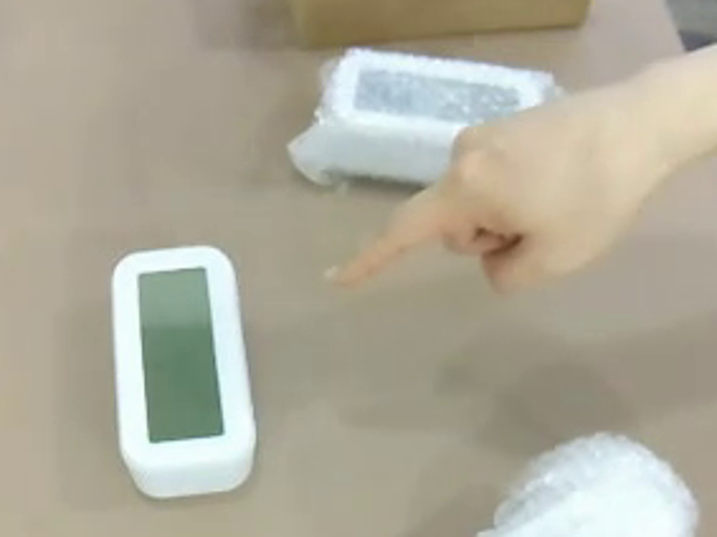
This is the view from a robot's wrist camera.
Is the clock near column 178, row 368 at less than 70 centimeters from the camera? yes
Is pixel column 145, row 434 at less than 20 centimeters from the camera? no
Is pixel column 338, row 153 at less than 28 centimeters from the camera? no
Is pixel column 621, row 6 at less than 180 centimeters from the camera? yes
Is pixel column 469, row 105 at less than 30 centimeters from the camera? no
Is pixel column 112, row 358 at less than 93 centimeters from the camera? yes
From this vantage point, how far off is pixel column 378, row 170? Use a full sentence. From the lens, pixel column 378, row 170 is about 61.4 centimeters away.
